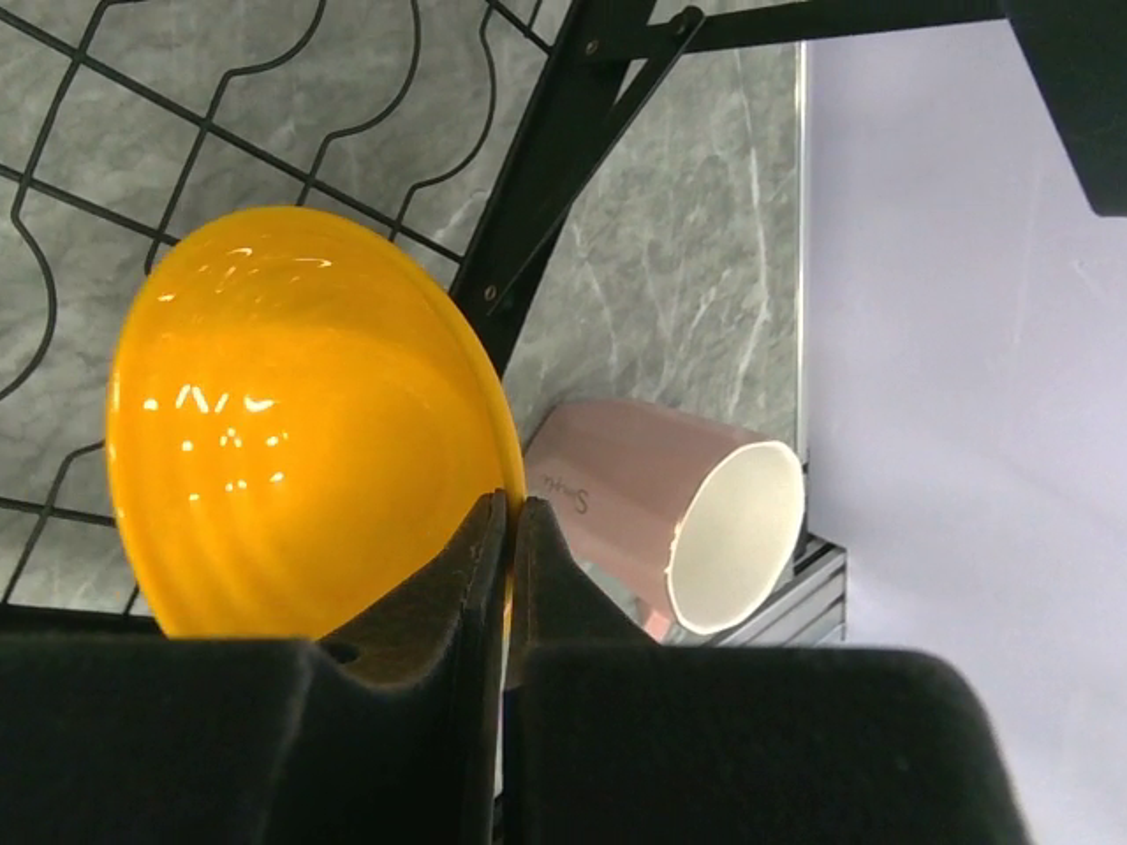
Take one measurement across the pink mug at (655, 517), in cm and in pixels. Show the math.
Actual size ≈ 7.6 cm
Endpoints: (635, 593), (684, 415)
Size in the image = √((684 - 635)² + (593 - 415)²) = 185 px
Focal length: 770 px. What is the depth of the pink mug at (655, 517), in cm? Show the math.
Distance = focal length · actual size / size in the image = 770 · 7.6 / 185 = 31.6 cm
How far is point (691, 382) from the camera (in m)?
0.439
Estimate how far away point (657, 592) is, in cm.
29.3
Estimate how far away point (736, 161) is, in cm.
41.5
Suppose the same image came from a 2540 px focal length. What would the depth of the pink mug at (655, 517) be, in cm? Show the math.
Distance = focal length · actual size / size in the image = 2540 · 7.6 / 185 = 104.3 cm
